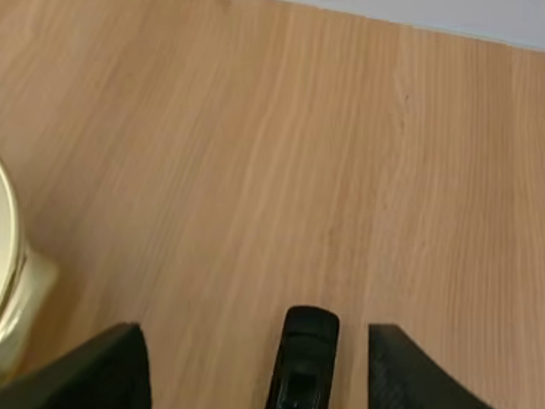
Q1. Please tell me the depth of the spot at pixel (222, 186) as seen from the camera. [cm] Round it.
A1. 34 centimetres.

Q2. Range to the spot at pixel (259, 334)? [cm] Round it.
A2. 29 centimetres.

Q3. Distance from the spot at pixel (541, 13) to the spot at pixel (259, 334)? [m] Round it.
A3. 0.29 metres.

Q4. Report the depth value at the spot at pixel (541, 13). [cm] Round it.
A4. 38 centimetres.

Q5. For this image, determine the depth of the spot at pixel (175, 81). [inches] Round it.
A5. 15 inches.

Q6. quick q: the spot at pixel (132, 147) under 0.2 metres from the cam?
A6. Nope.

